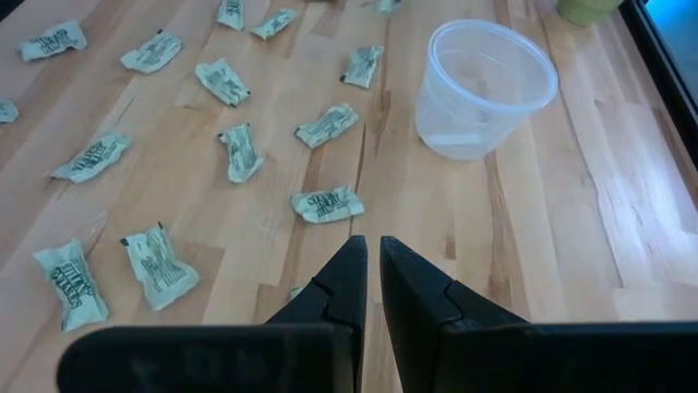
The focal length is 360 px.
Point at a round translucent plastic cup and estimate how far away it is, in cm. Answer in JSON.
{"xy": [491, 75], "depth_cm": 33.0}
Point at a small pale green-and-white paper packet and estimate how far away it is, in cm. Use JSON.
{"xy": [61, 261], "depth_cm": 22.4}
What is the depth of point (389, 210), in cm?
29.3
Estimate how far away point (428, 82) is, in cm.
28.5
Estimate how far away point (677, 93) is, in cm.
41.5
